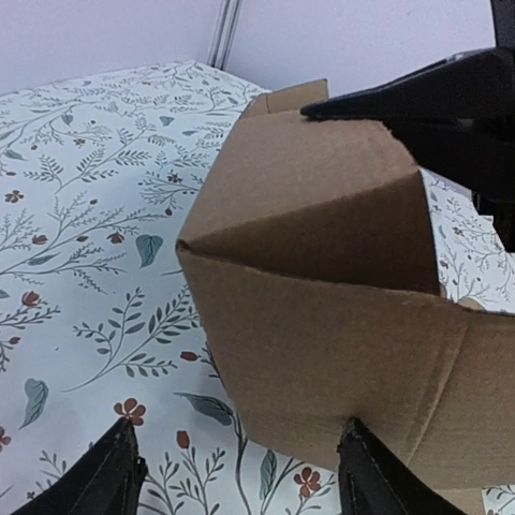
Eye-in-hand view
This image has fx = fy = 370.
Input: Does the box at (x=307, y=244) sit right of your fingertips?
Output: yes
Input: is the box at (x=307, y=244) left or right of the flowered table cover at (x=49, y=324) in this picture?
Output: right
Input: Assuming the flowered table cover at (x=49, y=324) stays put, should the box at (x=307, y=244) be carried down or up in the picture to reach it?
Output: down
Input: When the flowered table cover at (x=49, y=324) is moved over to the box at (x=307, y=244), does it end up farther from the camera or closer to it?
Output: closer
